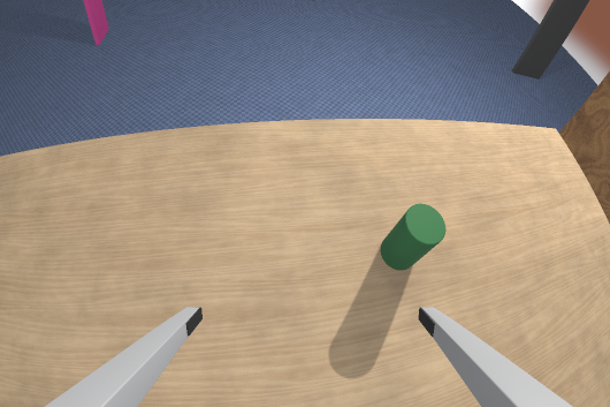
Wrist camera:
Tell me the sideways distance I'd have to cover to line up with the cylinder located at (412, 236). (Unit: cm) Use signs: + is right. Answer: 8.2
In the image, to point at the spot at (81, 307), up or down for the end effector? Answer: down
what's the forward distance to the cylinder located at (412, 236) from the fingertips along the approach axis
(Unit: cm) Answer: 12.7
To aim straight at the cylinder located at (412, 236), how far up or down in the gripper's own frame should the gripper travel? (Unit: cm) Count down as positive. Answer: -0.9
wrist view, how much up or down to line the jaws with the spot at (229, 372)? (Unit: cm) Use signs: + is down. Answer: 10.0
Looking at the image, is the spot at (81, 307) situated on the gripper's left or right? Answer: left
Where does the spot at (229, 372) sit laterally compared with the fingertips? (Unit: cm) Use signs: + is right. Answer: -6.5
